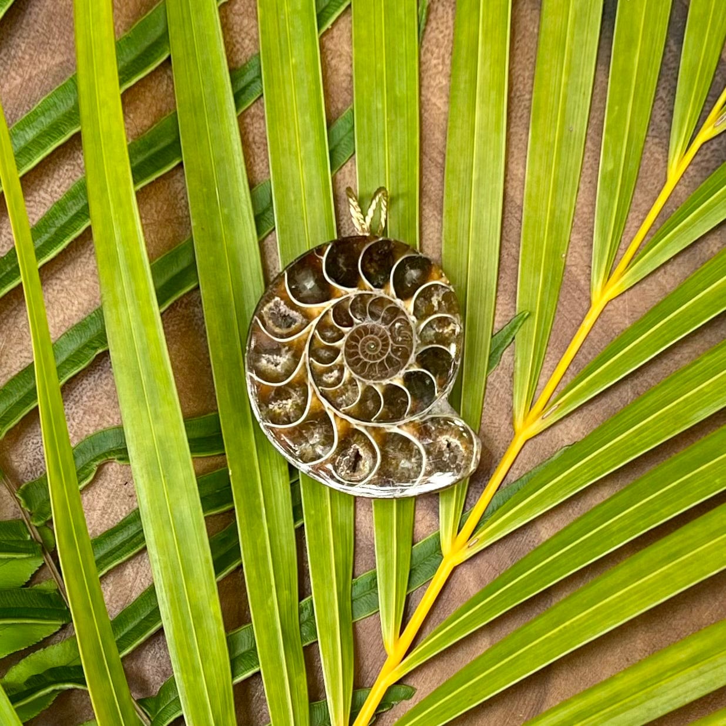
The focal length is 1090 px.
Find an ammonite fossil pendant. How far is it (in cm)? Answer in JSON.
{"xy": [360, 369], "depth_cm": 17.9}
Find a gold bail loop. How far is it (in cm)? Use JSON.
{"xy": [372, 208], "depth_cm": 18.1}
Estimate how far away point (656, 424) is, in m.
0.170
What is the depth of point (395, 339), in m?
0.179
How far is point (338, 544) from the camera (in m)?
0.182
